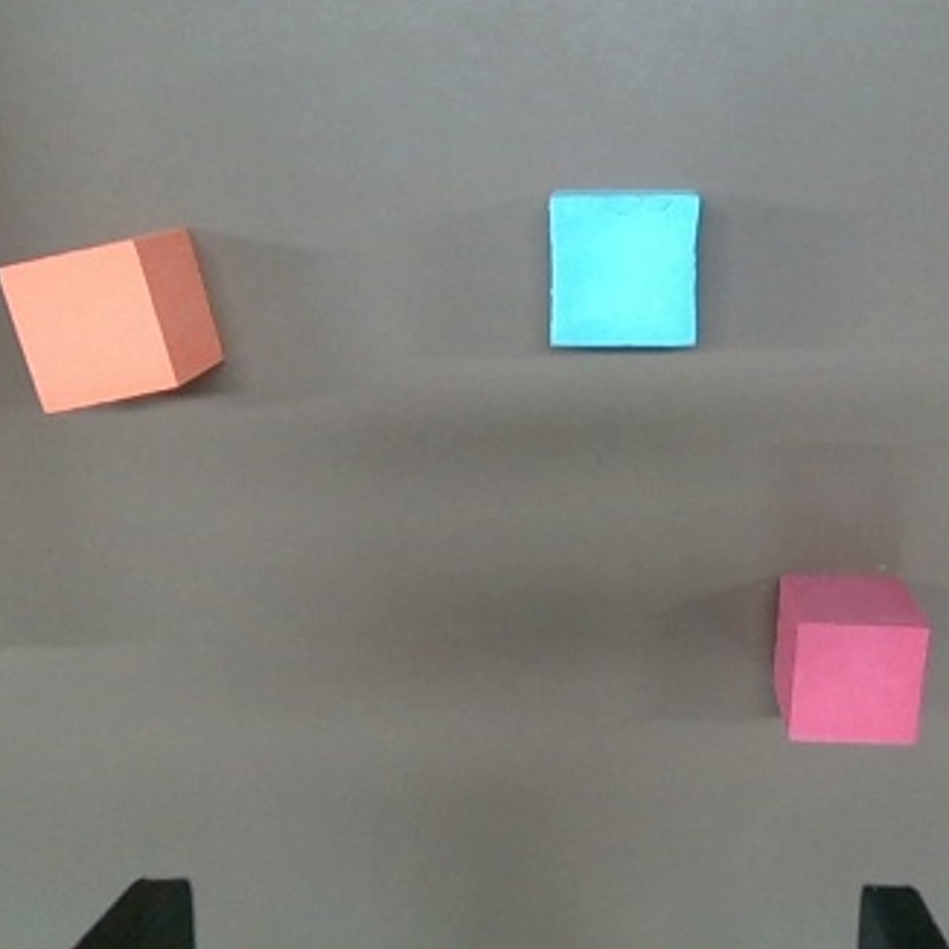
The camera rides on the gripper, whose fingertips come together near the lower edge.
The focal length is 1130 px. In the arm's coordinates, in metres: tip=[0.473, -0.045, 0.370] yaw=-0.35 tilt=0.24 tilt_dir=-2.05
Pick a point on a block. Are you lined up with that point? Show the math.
Block: pixel (112, 318)
Where the gripper would land: (603, 357)
Error right in the picture ≈ -0.196 m
Error up in the picture ≈ 0.034 m
Picture right, in the arm's axes = (cos(yaw), sin(yaw)) = (cos(-0.35), sin(-0.35)) = (0.939, -0.343)
Picture up, in the arm's axes = (-sin(yaw), cos(yaw)) = (0.343, 0.939)
Move = error right * picture right + error up * picture up = -0.196 * (0.939, -0.343) + 0.034 * (0.343, 0.939) = (-0.172, 0.099) m
Target = tip + move = (0.473, -0.045) + (-0.172, 0.099) = (0.301, 0.054) m
Length of the move = sqrt((-0.172)^2 + 0.099^2) = 0.198 m
Lined up (within 0.02 m)? 0.198 >= 0.02, so no
